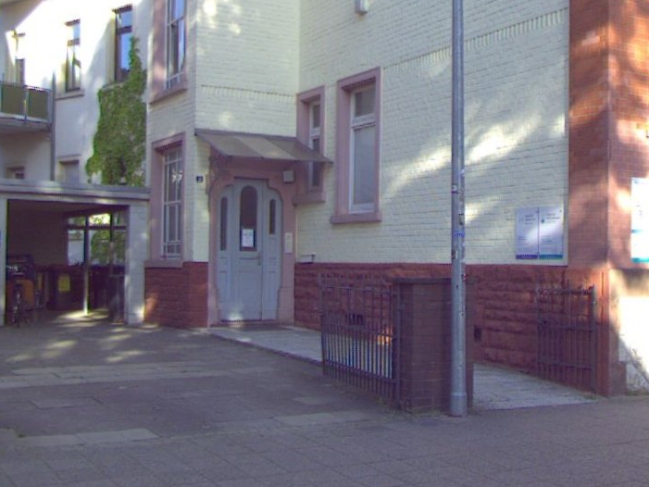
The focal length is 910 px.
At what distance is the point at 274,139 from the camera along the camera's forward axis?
51.8 feet

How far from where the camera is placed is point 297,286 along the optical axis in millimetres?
16195

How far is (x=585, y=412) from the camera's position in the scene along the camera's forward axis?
8310 millimetres

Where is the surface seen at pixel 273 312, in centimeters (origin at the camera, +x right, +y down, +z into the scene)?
(-91, 119, 1640)

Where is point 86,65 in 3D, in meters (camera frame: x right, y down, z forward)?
(-6.75, -4.85, 25.92)

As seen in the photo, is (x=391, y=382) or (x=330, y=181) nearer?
(x=391, y=382)

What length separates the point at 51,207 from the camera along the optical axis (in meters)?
22.2

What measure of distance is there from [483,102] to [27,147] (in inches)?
758

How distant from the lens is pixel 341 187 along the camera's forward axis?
15225 mm

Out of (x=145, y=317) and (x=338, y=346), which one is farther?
(x=145, y=317)

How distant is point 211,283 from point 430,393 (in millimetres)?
7689

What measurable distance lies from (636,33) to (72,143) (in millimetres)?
19220

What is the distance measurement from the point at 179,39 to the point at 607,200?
28.2 feet

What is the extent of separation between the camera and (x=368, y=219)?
1430 centimetres

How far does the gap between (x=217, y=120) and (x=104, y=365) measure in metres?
6.49

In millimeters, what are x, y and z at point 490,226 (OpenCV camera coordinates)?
(2151, -211, 11796)

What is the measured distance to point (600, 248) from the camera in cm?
1010

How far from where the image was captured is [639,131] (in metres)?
10.4

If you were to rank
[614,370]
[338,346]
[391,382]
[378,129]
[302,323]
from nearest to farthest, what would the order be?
[391,382] → [614,370] → [338,346] → [378,129] → [302,323]

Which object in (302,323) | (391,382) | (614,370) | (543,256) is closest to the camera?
(391,382)

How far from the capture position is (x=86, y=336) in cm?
1270

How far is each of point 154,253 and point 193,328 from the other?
3.00 m

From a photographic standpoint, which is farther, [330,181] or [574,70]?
[330,181]
